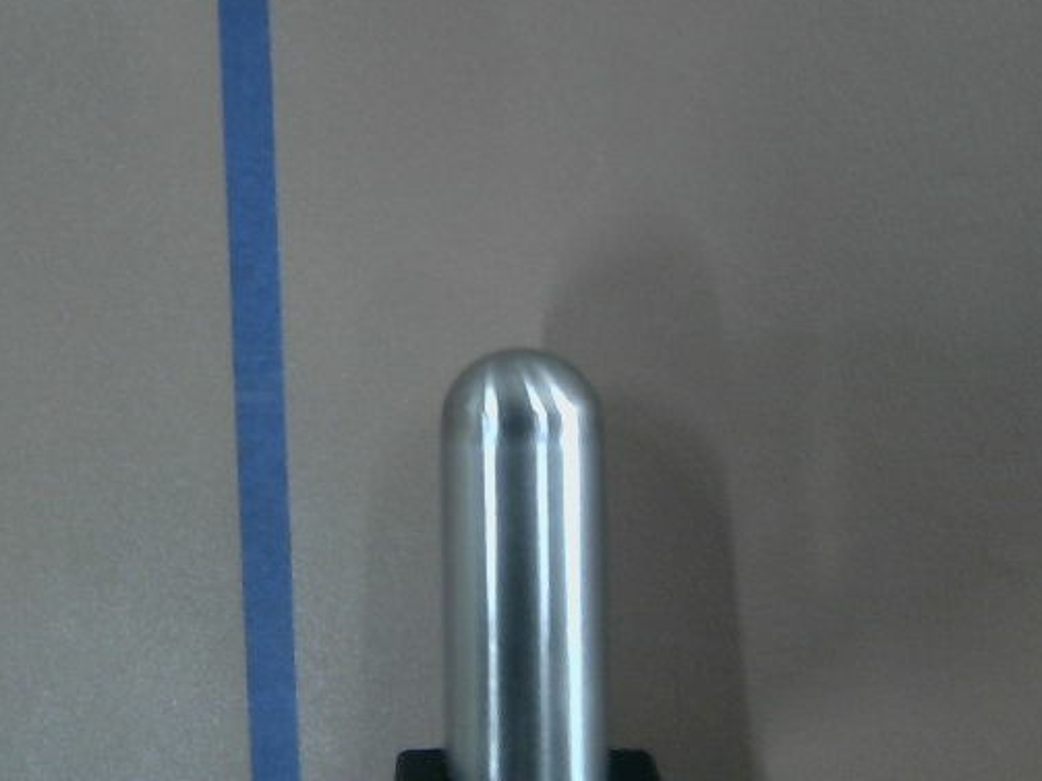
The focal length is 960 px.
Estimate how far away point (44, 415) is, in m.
0.188
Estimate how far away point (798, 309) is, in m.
0.156
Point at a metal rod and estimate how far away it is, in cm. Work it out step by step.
Position in the image: (525, 641)
Edges: (446, 567), (600, 564)
Size in pixels = sqrt((600 - 446)^2 + (567 - 564)^2) = 154 px
Physical size: about 2.4 cm
Distance = focal length * physical size / size in pixels = 960 * 2.4 / 154 = 15.0 cm
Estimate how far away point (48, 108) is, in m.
0.184
